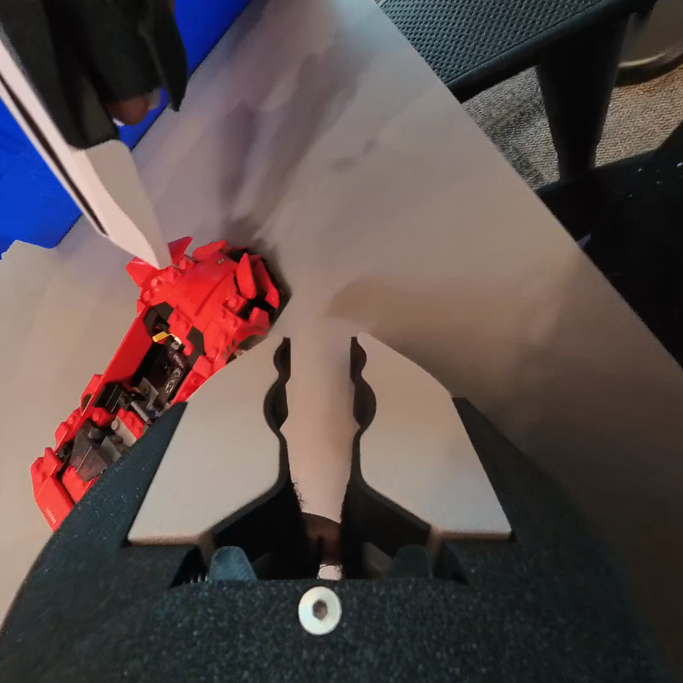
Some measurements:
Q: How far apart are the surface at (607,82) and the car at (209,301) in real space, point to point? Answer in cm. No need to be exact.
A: 32
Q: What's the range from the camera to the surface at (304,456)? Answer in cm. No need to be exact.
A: 16
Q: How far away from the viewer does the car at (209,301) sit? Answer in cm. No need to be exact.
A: 17
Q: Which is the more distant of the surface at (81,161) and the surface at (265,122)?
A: surface at (265,122)
